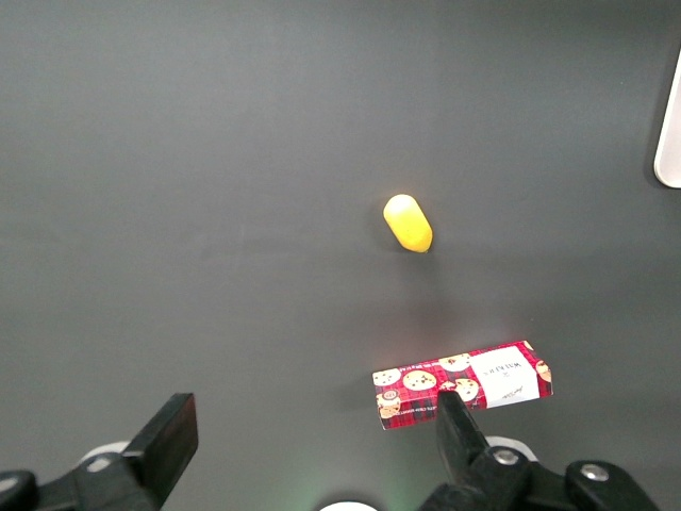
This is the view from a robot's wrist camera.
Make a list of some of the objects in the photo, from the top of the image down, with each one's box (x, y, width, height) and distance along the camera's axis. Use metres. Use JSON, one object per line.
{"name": "yellow plastic object", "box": [383, 194, 50, 59], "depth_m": 0.528}
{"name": "red plaid box", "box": [373, 341, 179, 88], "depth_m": 0.556}
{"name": "white rounded object", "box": [79, 441, 51, 22], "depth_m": 0.655}

